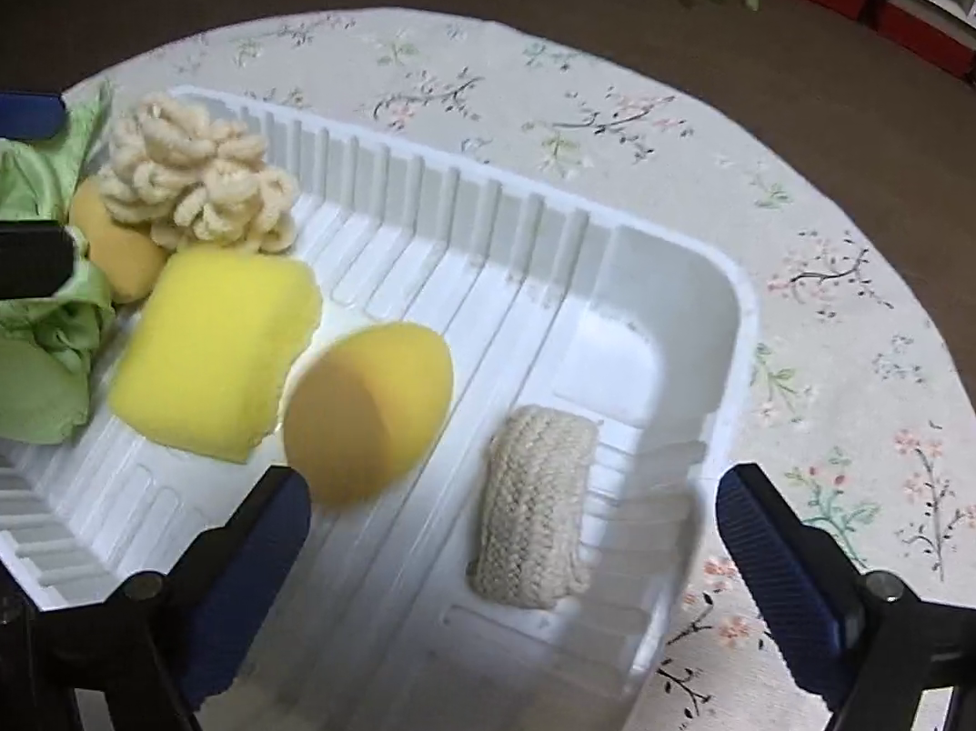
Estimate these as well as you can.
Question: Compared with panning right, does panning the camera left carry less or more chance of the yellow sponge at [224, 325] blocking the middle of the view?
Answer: more

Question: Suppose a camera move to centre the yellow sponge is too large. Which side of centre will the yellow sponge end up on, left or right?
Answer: right

